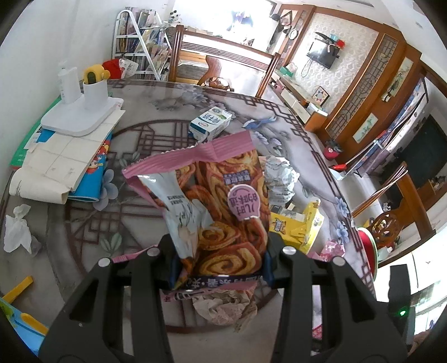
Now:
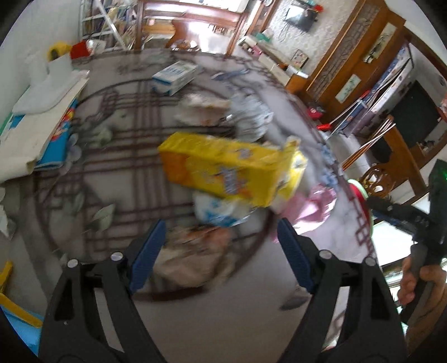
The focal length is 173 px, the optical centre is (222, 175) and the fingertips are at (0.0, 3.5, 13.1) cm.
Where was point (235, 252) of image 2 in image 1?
[256, 297]
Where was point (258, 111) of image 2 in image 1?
[289, 179]
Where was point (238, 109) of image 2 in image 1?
[272, 176]
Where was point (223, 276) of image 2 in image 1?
[247, 319]
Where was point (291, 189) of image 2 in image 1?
[309, 246]
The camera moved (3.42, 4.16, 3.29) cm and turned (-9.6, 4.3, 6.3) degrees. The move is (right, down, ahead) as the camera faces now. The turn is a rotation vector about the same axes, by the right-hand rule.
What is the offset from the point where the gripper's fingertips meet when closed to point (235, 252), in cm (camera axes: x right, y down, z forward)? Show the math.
Match in image 1: (256, 297)
Lens distortion: too large to triangulate
Depth by eye ≈ 20.4 cm
Right of the camera ≈ 1.7 cm
Down from the camera ≈ 9.8 cm
Offset = (right, down, depth) - fingertips = (1.7, 9.8, 20.4) - (0.0, 3.5, 13.1) = (1.7, 6.3, 7.3) cm
Between the fingers? no
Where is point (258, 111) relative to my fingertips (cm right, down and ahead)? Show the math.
Match in image 1: (289, 179)
Lens distortion: too large to triangulate
Depth by eye ≈ 22.5 cm
Right of the camera ≈ 5.0 cm
Down from the camera ≈ -8.9 cm
Offset = (right, down, depth) - fingertips = (5.0, -8.9, 22.5) - (0.0, 3.5, 13.1) = (5.0, -12.4, 9.4) cm
Between the fingers? no
